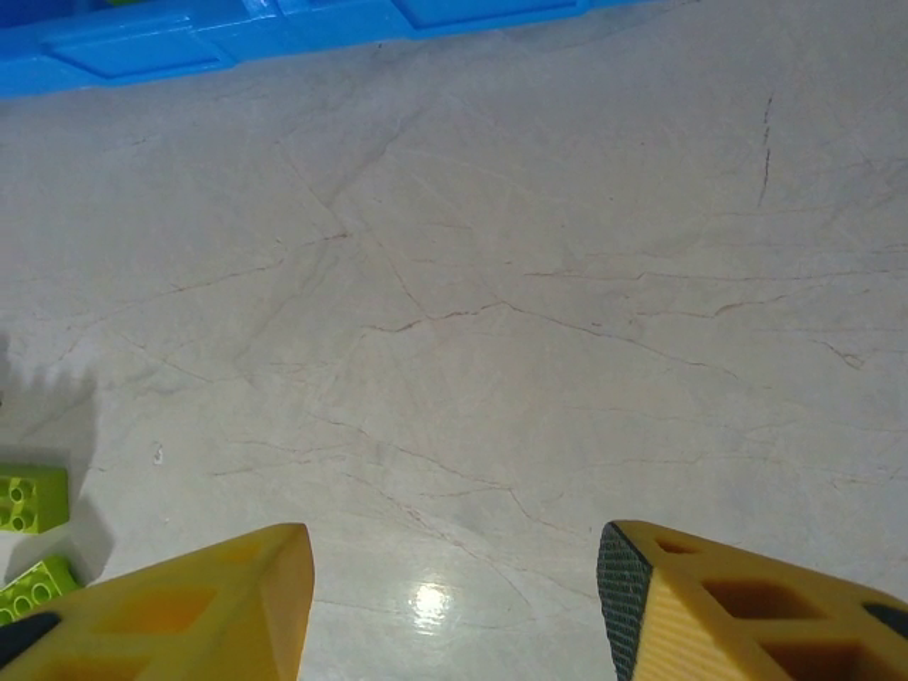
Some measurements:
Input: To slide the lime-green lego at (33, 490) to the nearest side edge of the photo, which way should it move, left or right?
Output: Left.
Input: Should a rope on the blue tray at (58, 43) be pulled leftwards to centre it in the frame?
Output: No.
